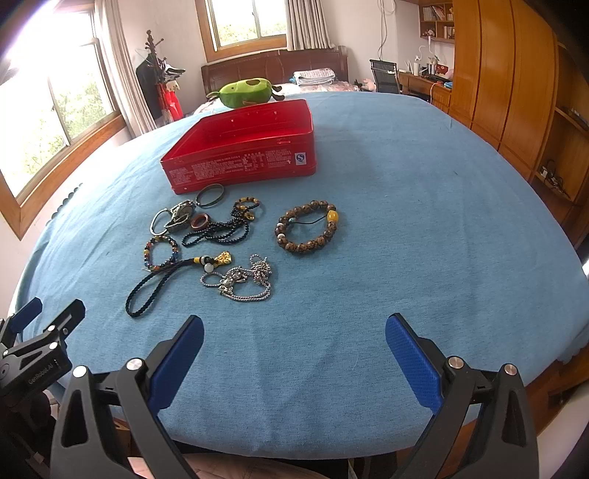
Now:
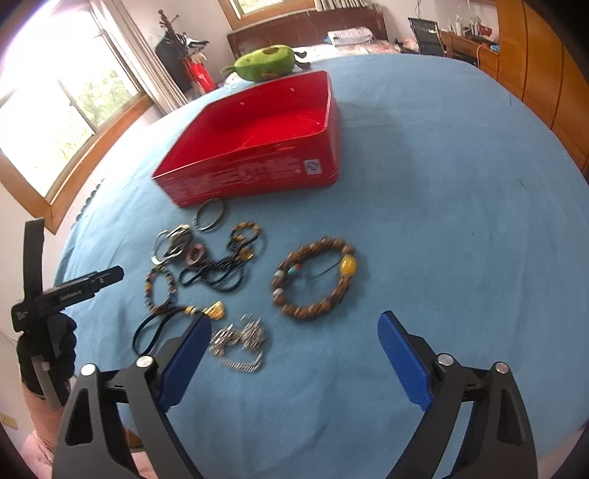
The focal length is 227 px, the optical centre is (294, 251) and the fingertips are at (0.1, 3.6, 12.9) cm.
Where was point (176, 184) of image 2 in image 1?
[182, 169]
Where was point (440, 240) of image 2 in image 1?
[396, 203]
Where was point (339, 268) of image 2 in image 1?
[327, 218]
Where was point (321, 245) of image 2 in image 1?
[311, 206]
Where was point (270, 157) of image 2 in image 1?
[270, 149]
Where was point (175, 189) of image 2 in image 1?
[179, 174]
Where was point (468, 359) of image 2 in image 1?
[437, 273]
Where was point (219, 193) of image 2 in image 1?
[220, 179]
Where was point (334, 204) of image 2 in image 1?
[316, 185]
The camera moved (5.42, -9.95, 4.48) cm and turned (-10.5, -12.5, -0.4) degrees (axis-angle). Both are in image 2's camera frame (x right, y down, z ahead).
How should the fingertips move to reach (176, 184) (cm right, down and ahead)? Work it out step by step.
In image 1: (182, 169)
Lens distortion: noticeable, but triangulation still works here
Without the rotation = (182, 169) rotated by (10.5, 12.5, 0.4) degrees = (233, 127)
Shift in x = 233 - 176 = 57 px
Pixels from centre = 233 - 294 = -61 px
Depth = (focal length * move right - pixels from centre * move ahead) / shift = (227 * 5.42 - (-61) * 4.48) / 57 = (1230.34 - (-273.28)) / 57 = 1503.62 / 57 = 26.4 cm
Right of the camera ≈ -15.7 cm
Down from the camera ≈ -8.8 cm
Offset = (right, down, depth) - fingertips = (-15.7, -8.8, 26.4) - (0.1, 3.6, 12.9) = (-15.8, -12.4, 13.5) cm
Between the fingers? no
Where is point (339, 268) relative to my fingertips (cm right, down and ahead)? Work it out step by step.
In image 1: (327, 218)
Lens distortion: small
Without the rotation = (327, 218) rotated by (10.5, 12.5, 0.4) degrees = (384, 171)
Shift in y = 171 - 268 = -97 px
Pixels from centre = 171 - 251 = -80 px
Depth = (focal length * move down - pixels from centre * move ahead) / shift = (227 * (-9.95) - (-80) * 4.48) / (-97) = (-2258.65 - (-358.4)) / (-97) = -1900.25 / (-97) = 19.6 cm
Right of the camera = (x - centre x) * depth / focal length = (339 - 294) * 19.6 / 227 = 3.9 cm
Down from the camera = (y - centre y) * depth / focal length = (268 - 251) * 19.6 / 227 = 1.5 cm
Offset = (right, down, depth) - fingertips = (3.9, 1.5, 19.6) - (0.1, 3.6, 12.9) = (3.8, -2.1, 6.7) cm
Between the fingers? no
